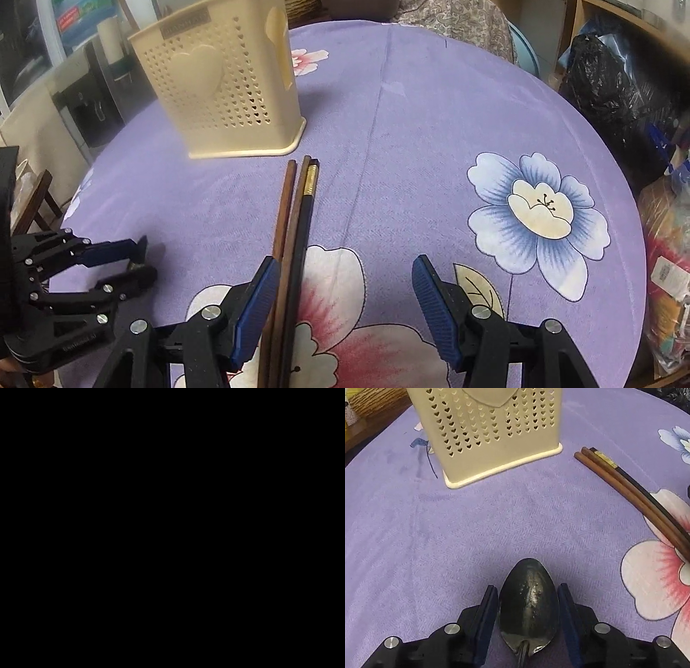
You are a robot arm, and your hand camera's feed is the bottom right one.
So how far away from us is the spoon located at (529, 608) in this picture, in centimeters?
I'd estimate 10.8 centimeters.
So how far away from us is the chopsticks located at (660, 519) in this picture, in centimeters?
I'd estimate 14.5 centimeters.
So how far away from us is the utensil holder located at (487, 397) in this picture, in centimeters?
I'd estimate 14.3 centimeters.
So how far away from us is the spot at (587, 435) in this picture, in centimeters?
I'd estimate 23.6 centimeters.
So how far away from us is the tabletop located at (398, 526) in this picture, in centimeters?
I'd estimate 18.1 centimeters.
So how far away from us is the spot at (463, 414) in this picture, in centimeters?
I'd estimate 14.9 centimeters.
